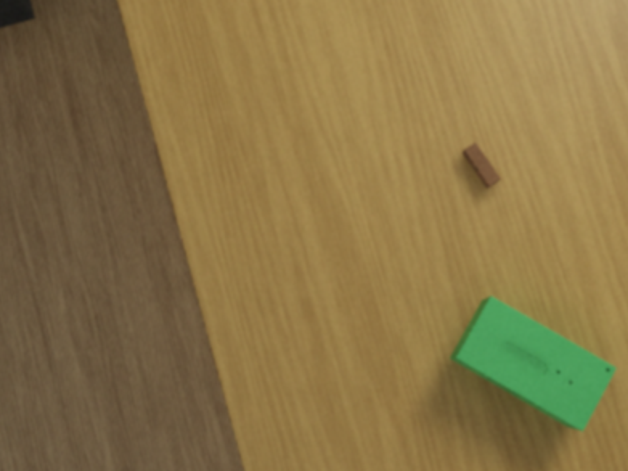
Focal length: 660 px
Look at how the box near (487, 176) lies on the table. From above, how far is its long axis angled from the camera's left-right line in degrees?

57

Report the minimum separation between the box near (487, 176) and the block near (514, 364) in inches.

6.3

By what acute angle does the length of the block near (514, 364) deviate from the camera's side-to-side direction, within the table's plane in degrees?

31

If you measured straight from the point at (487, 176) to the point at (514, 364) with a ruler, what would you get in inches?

10.5

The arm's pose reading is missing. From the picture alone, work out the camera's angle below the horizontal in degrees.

79

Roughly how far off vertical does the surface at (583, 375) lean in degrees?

90

